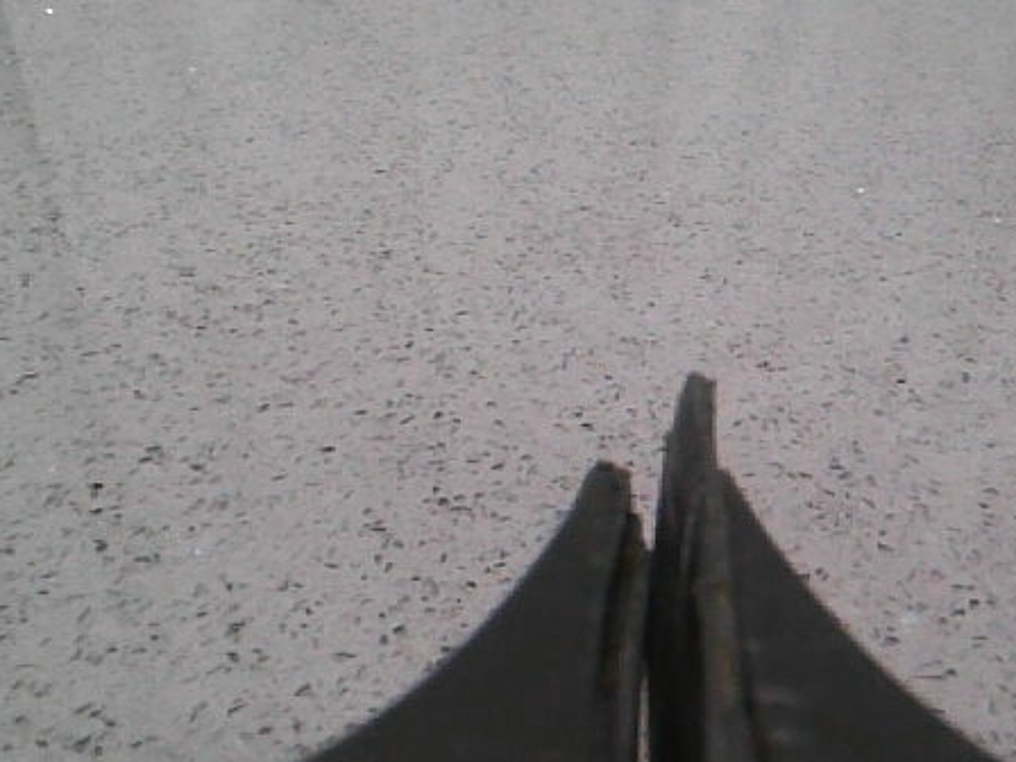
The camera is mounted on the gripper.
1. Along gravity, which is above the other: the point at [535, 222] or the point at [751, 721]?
The point at [751, 721]
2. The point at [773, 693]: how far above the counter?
8.6 cm
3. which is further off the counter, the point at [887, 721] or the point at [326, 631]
The point at [887, 721]
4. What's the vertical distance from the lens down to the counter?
14.5 cm
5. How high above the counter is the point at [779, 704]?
8.7 cm
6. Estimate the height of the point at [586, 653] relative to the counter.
8.4 cm
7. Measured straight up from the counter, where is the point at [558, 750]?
9.0 cm
